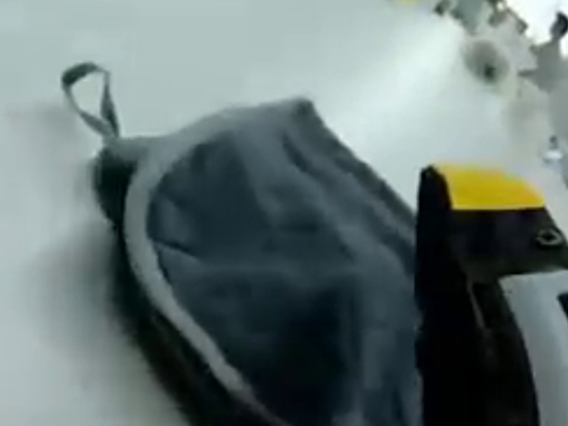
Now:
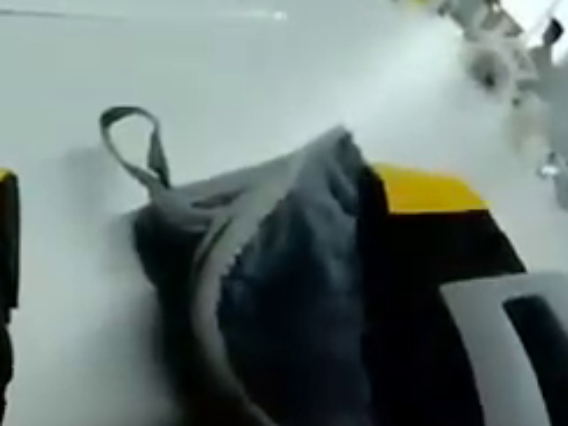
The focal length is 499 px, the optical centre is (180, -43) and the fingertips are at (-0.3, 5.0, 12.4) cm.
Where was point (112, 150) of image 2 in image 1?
[74, 105]
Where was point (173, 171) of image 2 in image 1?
[124, 121]
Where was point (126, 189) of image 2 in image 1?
[85, 139]
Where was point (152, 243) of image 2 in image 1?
[107, 183]
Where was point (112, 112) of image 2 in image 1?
[72, 72]
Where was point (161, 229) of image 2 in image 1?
[114, 170]
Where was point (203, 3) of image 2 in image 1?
out of view
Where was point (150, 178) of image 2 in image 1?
[104, 125]
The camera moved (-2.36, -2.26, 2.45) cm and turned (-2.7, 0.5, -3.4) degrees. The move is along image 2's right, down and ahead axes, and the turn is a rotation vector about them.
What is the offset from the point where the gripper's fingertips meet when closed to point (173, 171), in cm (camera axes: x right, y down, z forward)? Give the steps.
Match in image 1: (124, 121)
Lens distortion: too large to triangulate
Estimated depth ~ 19.3 cm
Right of the camera ~ -0.3 cm
Down from the camera ~ 8.9 cm
From the fingertips = (right, down, depth) - fingertips = (-0.3, 8.9, 19.3) - (-0.3, 5.0, 12.4) = (0.0, 3.9, 6.9) cm
Is that point where the fingertips would close? no
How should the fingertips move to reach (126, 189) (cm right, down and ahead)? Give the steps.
Match in image 1: (85, 139)
Lens distortion: too large to triangulate
Estimated depth ~ 16.8 cm
Right of the camera ~ -2.0 cm
Down from the camera ~ 8.5 cm
From the fingertips = (right, down, depth) - fingertips = (-2.0, 8.5, 16.8) - (-0.3, 5.0, 12.4) = (-1.7, 3.5, 4.4) cm
Is that point where the fingertips would close? no
